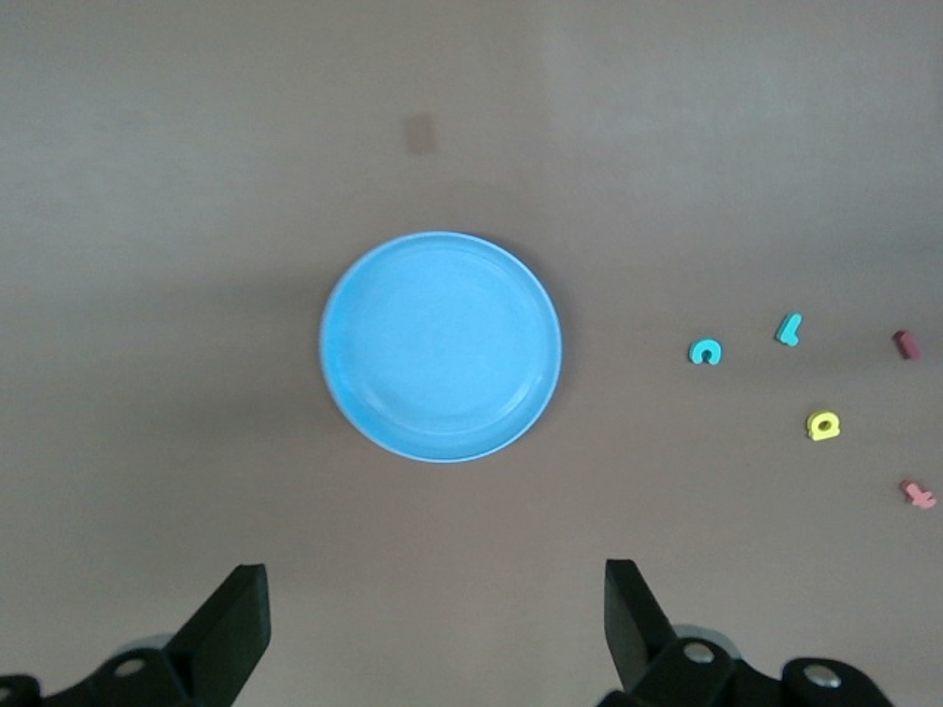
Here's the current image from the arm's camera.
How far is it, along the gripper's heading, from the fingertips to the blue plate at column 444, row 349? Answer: About 329 millimeters along the axis.
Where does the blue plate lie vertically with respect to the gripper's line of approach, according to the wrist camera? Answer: Looks like 42 millimeters up.
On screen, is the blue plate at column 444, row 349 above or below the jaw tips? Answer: In the camera image, the blue plate at column 444, row 349 is above the jaw tips.
